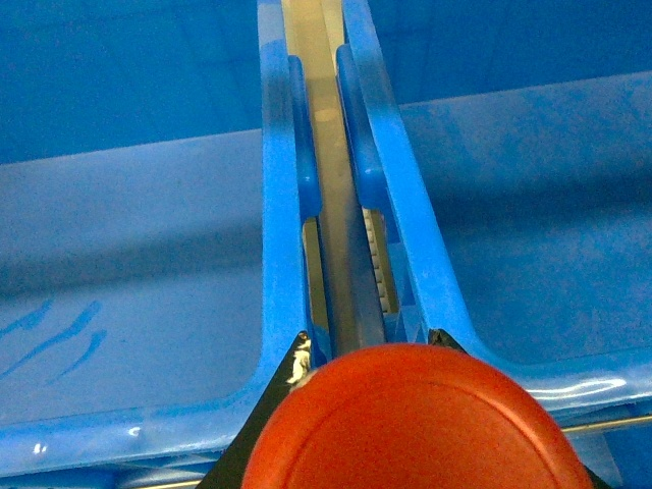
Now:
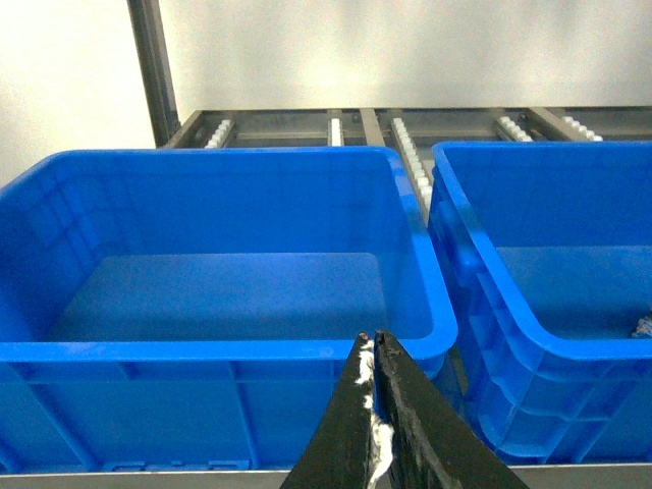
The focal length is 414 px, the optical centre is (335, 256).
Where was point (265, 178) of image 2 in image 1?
[74, 32]
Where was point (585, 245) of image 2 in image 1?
[584, 77]
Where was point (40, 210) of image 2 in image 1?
out of view
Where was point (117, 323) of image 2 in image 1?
out of view
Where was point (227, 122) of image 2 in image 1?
out of view
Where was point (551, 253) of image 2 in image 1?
[534, 97]
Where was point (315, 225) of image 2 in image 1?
[186, 98]
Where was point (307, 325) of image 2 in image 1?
[189, 252]
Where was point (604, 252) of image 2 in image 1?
[610, 86]
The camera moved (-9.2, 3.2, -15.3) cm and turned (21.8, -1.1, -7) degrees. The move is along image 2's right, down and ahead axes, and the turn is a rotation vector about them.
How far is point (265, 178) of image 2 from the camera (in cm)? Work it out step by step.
In image 1: (74, 32)
Lens distortion: small
Corrected for the turn = (74, 32) rotated by (-21.8, 1.1, 7) degrees = (133, 184)
Disparity in x = 133 - 265 = -132 px
Pixels from centre = 133 - 335 = -202 px
Depth = (focal length * move right - pixels from centre * move ahead) / disparity = (414 * (-9.2) - (-202) * (-15.3)) / (-132) = (-3808.8 - 3090.6) / (-132) = -6899.4 / (-132) = 52.3 cm
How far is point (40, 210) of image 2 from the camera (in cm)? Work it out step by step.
In image 1: out of view, so can't triangulate
Depth by eye ≈ 46.8 cm
